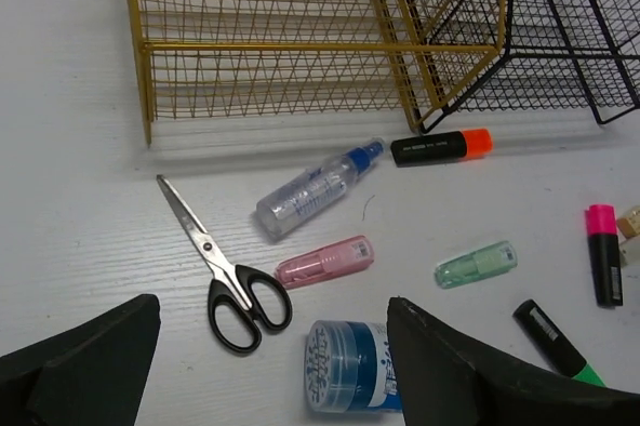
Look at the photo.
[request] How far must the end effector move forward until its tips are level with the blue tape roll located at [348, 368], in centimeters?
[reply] 3.8 centimeters ahead.
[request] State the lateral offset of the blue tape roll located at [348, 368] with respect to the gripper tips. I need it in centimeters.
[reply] It's 4.6 centimeters right.
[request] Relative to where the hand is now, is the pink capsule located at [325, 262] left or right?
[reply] That's right.
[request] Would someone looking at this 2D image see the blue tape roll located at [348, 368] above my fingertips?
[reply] No.
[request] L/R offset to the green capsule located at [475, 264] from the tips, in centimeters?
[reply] Roughly 17.5 centimeters right.
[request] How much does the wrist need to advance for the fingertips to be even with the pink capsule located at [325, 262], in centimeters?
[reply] The pink capsule located at [325, 262] is 13.5 centimeters ahead.
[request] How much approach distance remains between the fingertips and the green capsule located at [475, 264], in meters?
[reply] Approximately 0.157 meters.
